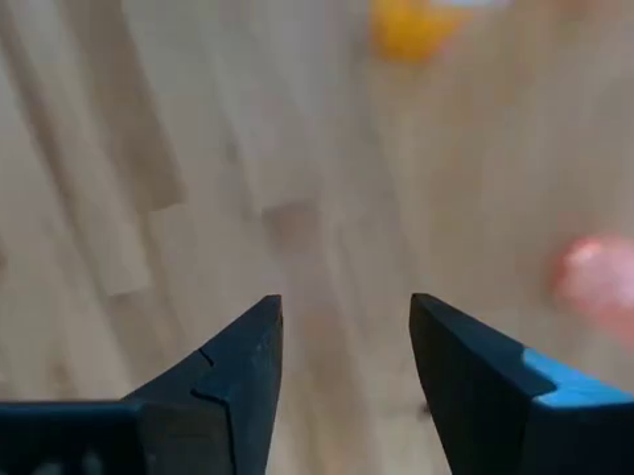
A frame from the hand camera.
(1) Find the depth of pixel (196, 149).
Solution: 27.9 centimetres
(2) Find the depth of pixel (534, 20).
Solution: 25.5 centimetres
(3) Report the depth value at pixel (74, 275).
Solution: 30.1 centimetres
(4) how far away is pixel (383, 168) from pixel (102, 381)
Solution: 25.7 centimetres
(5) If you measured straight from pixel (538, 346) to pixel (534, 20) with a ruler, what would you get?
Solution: 21.0 centimetres
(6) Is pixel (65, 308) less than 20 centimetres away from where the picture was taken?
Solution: No
